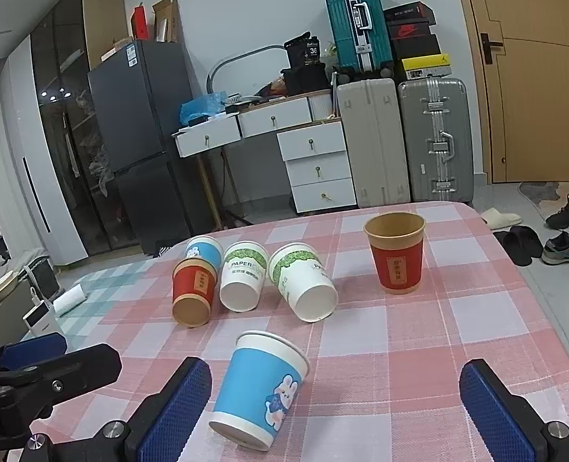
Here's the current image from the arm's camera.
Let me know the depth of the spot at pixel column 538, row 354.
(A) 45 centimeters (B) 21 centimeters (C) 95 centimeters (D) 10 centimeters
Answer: (B) 21 centimeters
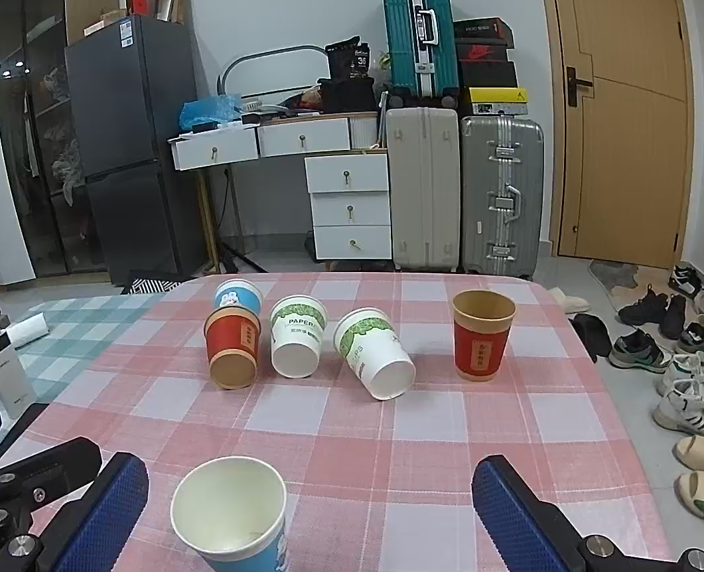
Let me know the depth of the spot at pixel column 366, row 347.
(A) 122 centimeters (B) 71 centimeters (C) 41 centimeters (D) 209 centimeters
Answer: (C) 41 centimeters
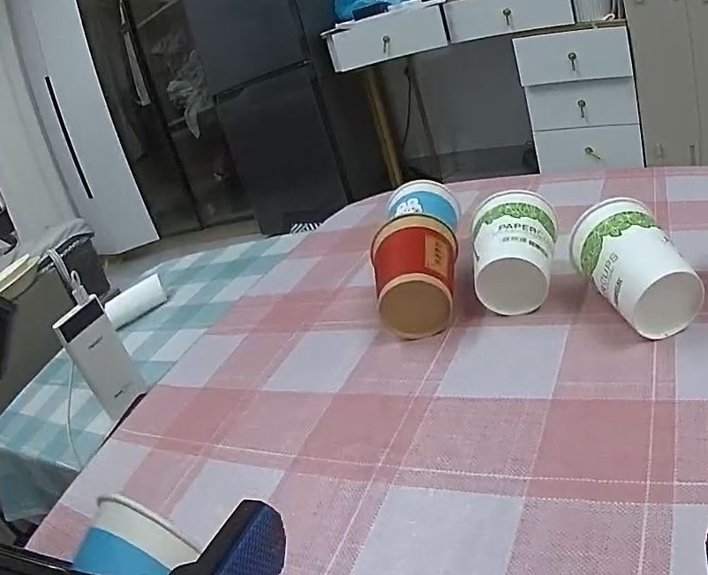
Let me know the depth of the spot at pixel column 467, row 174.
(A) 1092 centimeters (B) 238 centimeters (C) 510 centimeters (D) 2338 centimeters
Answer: (B) 238 centimeters
